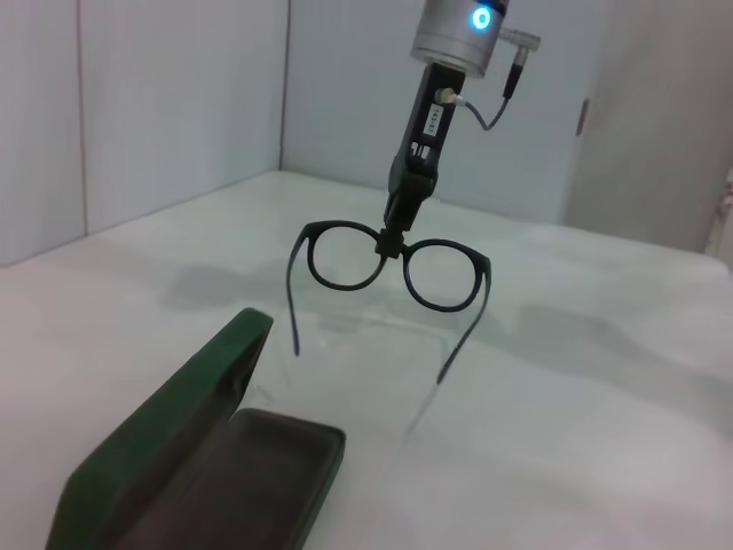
measured depth of the point at <212, 449>: 35.5 cm.
the point at <316, 155> distance from viewpoint: 96.3 cm.
distance between the point at <316, 446> and the point at <212, 449>: 5.3 cm.
